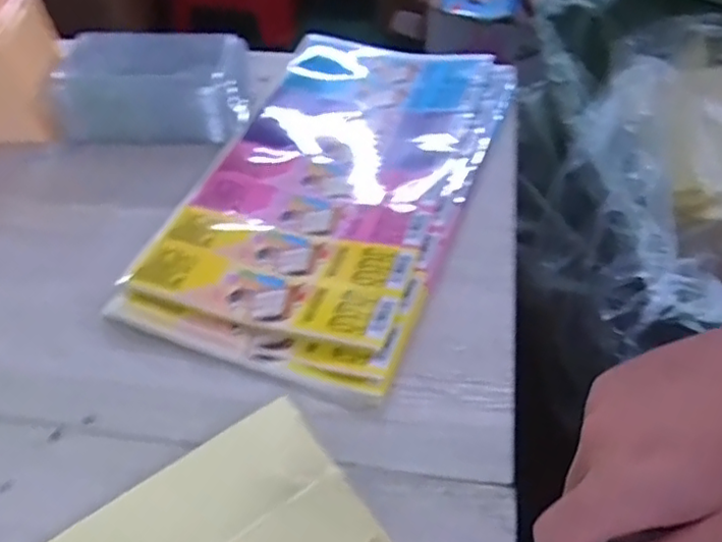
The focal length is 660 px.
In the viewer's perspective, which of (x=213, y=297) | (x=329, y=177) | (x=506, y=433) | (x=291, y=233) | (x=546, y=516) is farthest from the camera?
(x=329, y=177)

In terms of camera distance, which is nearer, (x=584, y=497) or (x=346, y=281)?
(x=584, y=497)

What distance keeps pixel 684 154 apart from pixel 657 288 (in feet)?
0.537

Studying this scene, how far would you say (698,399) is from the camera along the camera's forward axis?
252mm

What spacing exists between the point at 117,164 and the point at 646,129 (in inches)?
18.57

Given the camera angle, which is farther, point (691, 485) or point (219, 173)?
point (219, 173)

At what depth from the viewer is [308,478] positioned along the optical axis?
1.112 ft

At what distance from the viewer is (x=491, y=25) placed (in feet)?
5.759

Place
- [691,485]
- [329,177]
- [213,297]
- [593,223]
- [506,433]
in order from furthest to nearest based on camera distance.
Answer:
[593,223] → [329,177] → [213,297] → [506,433] → [691,485]

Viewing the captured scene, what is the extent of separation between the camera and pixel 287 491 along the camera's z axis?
13.25 inches

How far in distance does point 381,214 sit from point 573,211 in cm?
24.4

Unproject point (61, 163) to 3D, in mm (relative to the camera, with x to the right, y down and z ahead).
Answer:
(-241, -86, 534)

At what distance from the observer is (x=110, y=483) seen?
34.4cm

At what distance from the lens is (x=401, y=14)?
2.348 m

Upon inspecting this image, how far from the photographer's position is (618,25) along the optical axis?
76.8 cm

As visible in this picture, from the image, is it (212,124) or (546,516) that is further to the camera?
(212,124)

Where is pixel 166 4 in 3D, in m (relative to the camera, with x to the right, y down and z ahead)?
(-0.517, -0.708, 1.766)

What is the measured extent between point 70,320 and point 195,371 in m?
0.096

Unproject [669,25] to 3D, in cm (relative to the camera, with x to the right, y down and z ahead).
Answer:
(36.1, -28.7, 77.4)

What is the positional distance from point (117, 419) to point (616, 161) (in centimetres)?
47.2

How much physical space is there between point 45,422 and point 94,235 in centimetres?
15.6

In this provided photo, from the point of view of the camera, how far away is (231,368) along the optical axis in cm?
38.6

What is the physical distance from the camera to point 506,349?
15.17 inches
